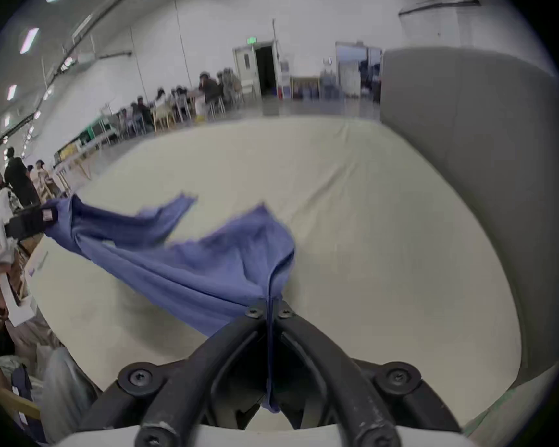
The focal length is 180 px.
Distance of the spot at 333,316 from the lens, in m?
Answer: That's 0.252 m.
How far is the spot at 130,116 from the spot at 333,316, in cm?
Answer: Looks like 728.5 cm.
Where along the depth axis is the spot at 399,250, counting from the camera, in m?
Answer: Estimated at 0.322 m.
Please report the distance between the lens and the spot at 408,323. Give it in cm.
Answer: Around 22.1 cm.
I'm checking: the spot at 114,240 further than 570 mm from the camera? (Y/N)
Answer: N
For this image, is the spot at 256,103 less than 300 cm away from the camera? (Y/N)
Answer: N
